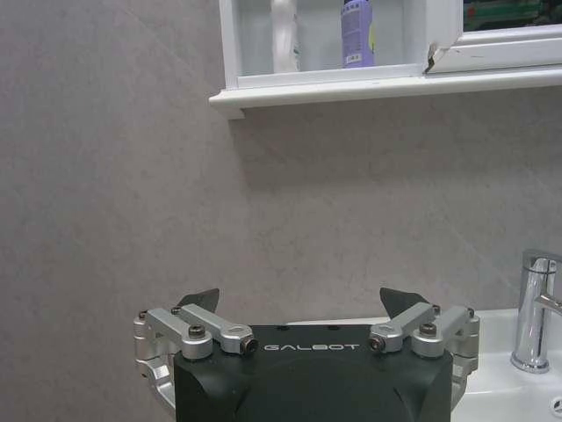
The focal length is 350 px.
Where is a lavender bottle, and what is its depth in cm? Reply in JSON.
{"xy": [357, 31], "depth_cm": 47.1}
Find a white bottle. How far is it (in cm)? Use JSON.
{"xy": [287, 41], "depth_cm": 49.1}
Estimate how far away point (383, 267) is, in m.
0.60
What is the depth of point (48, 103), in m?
0.58
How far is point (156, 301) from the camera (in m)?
0.62
